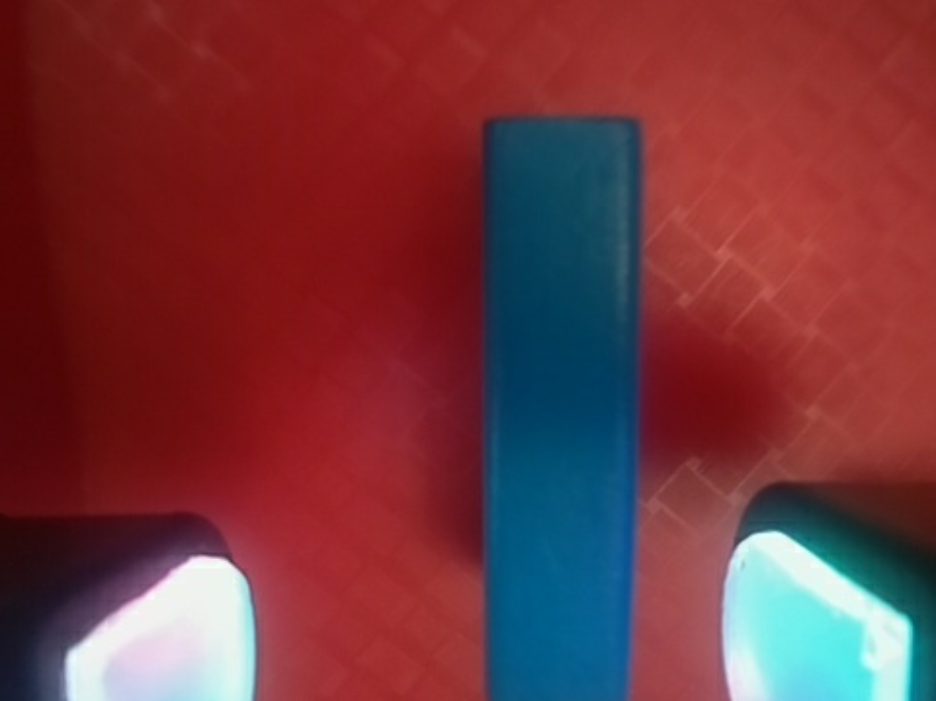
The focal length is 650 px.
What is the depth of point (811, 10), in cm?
8.7
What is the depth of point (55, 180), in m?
0.090
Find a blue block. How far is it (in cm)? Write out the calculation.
Pixel: (561, 176)
Edges: (485, 420), (636, 420)
Apparent size = 636 − 485 = 151 px
Physical size ≈ 1.8 cm
Depth = focal length × physical size / apparent size = 650 × 1.8 / 151 = 7.7 cm
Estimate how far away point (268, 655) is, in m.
0.098
